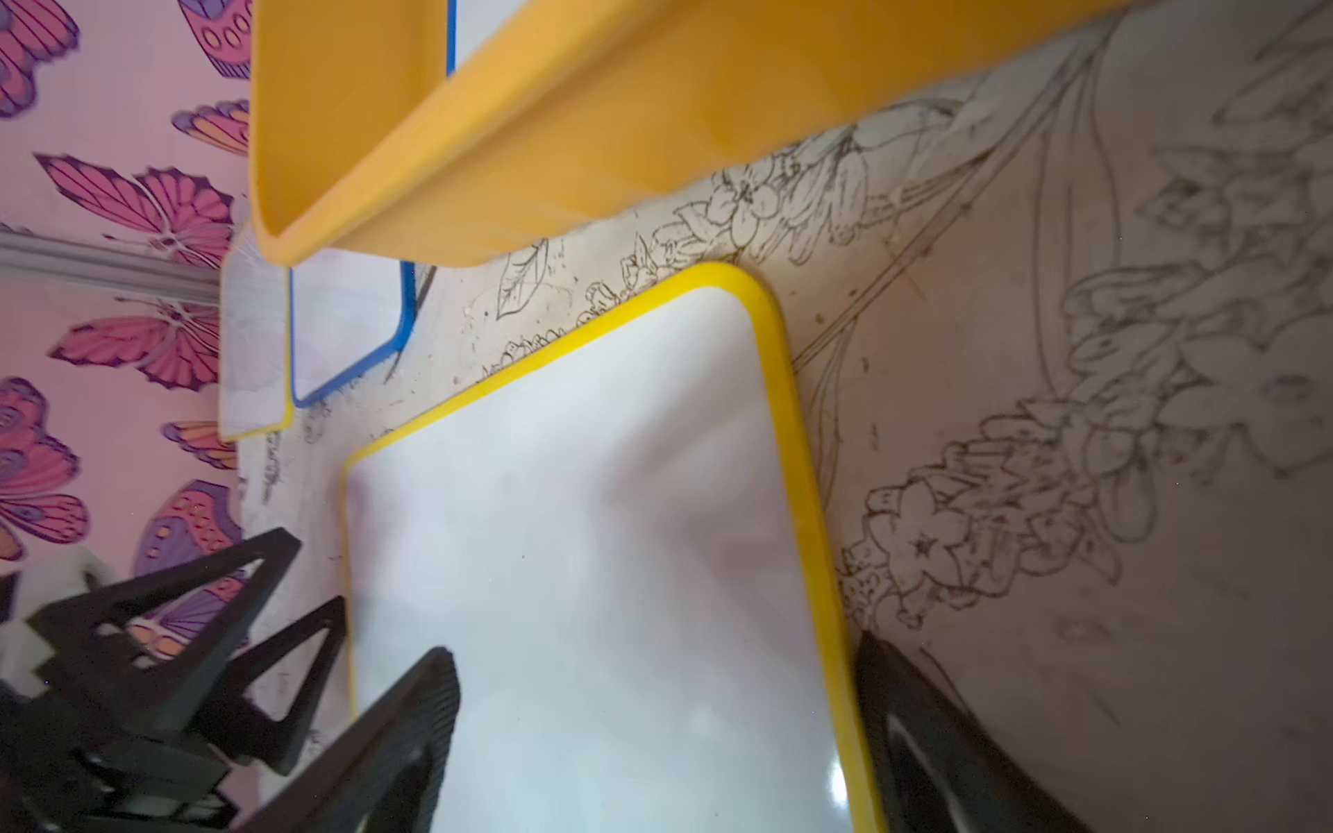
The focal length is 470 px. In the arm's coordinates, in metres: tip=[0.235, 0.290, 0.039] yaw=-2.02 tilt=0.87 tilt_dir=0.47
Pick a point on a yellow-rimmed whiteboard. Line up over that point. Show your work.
Yellow-rimmed whiteboard: pixel (585, 522)
Going straight down, the gripper lands at: (740, 628)
Offset right in the picture ≈ -0.058 m
Offset up in the picture ≈ 0.016 m
Picture right, in the arm's axes = (cos(yaw), sin(yaw)) = (cos(-2.02), sin(-2.02)) = (-0.434, -0.901)
Picture up, in the arm's axes = (-sin(yaw), cos(yaw)) = (0.901, -0.434)
Move = offset right × picture right + offset up × picture up = -0.058 × (-0.434, -0.901) + 0.016 × (0.901, -0.434) = (0.040, 0.045) m
Goal = tip + move = (0.235, 0.290) + (0.040, 0.045) = (0.275, 0.335) m
Distance to move = √(0.040² + 0.045²) = 0.060 m
Lined up to begin with (within 0.02 m)? 0.060 ≥ 0.02, so no
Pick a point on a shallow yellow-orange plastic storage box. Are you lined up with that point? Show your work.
Shallow yellow-orange plastic storage box: pixel (455, 143)
Going straight down, the gripper lands at: (740, 628)
Offset right in the picture ≈ -0.007 m
Offset up in the picture ≈ 0.089 m
Picture right, in the arm's axes = (cos(yaw), sin(yaw)) = (cos(-2.02), sin(-2.02)) = (-0.434, -0.901)
Picture up, in the arm's axes = (-sin(yaw), cos(yaw)) = (0.901, -0.434)
Move = offset right × picture right + offset up × picture up = -0.007 × (-0.434, -0.901) + 0.089 × (0.901, -0.434) = (0.083, -0.032) m
Goal = tip + move = (0.235, 0.290) + (0.083, -0.032) = (0.318, 0.258) m
Distance to move = √(0.083² + (-0.032)²) = 0.089 m
Lined up (within 0.02 m)? 0.089 ≥ 0.02, so no
